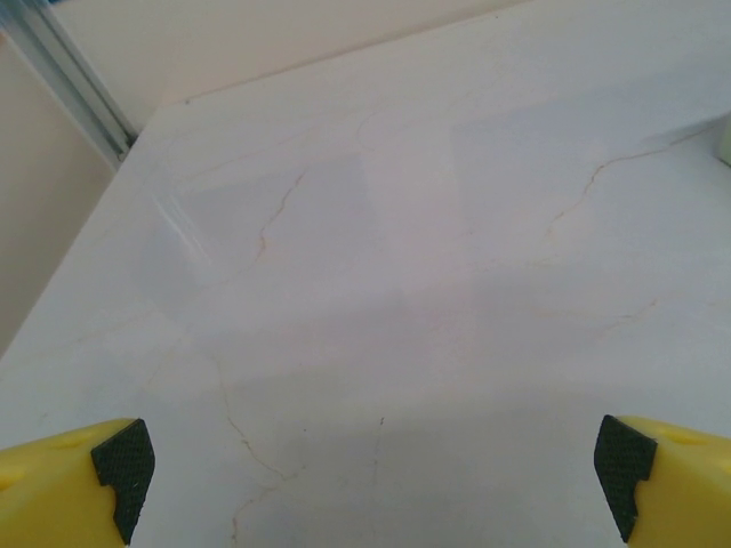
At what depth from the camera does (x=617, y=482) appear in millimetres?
87

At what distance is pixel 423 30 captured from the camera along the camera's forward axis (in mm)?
490

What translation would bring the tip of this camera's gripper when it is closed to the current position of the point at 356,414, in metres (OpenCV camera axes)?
(-0.006, 0.029, 0.110)

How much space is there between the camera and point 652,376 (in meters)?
0.181

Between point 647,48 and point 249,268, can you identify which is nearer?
point 249,268

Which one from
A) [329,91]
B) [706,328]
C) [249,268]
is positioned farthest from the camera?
[329,91]

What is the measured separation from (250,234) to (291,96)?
210mm

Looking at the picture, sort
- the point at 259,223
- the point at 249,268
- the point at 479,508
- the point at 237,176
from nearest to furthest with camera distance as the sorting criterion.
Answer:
the point at 479,508 < the point at 249,268 < the point at 259,223 < the point at 237,176

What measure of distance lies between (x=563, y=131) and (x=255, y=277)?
0.747 ft

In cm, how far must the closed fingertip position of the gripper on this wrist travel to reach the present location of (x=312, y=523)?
10.9

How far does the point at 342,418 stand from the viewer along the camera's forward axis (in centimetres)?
20.5

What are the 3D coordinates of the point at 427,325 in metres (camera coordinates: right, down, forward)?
(0.031, 0.026, 0.227)

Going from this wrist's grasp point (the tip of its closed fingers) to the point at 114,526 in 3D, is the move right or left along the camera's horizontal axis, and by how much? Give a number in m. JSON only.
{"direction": "left", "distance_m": 0.048}

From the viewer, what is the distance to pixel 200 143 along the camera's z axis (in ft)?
1.463

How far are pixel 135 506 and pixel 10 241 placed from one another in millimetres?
405

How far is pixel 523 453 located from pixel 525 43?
0.369m

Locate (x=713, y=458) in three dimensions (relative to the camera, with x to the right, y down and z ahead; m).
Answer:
(0.055, 0.029, 0.071)

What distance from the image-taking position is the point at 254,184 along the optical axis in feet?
1.192

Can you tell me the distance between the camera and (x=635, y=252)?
22.2 cm

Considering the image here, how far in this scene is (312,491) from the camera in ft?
0.609

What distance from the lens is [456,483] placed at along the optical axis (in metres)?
0.173

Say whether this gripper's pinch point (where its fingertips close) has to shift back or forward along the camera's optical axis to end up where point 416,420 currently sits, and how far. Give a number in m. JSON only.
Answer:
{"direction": "forward", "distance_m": 0.101}

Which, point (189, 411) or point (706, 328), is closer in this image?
point (706, 328)

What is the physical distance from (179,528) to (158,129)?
437 mm

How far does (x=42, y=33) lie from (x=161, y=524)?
0.502 m

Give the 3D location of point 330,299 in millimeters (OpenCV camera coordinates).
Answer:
(-20, 15, 256)
